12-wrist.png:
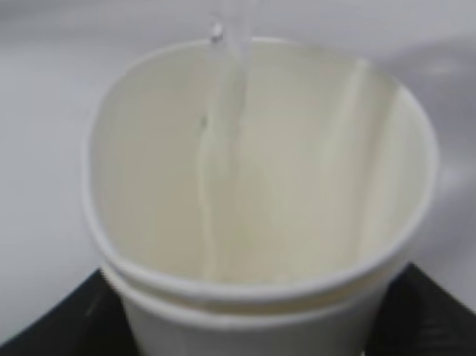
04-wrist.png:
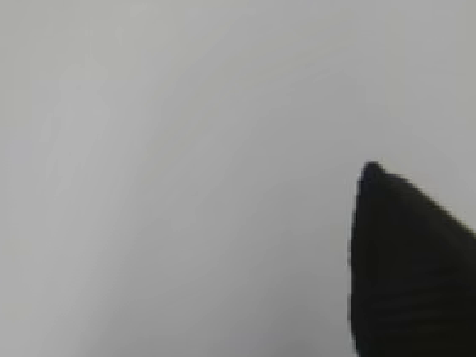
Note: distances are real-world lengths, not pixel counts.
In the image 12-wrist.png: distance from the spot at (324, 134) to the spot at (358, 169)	12 mm
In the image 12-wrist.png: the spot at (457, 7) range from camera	425 mm
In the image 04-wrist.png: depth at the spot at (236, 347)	347 mm
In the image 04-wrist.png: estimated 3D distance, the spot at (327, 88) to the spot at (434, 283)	318 mm
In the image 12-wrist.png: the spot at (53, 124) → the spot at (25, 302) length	128 mm
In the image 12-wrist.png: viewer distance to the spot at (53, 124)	300 mm
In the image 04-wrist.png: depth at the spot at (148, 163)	379 mm
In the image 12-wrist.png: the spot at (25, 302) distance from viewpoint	204 mm
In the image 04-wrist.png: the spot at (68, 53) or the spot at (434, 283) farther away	the spot at (68, 53)
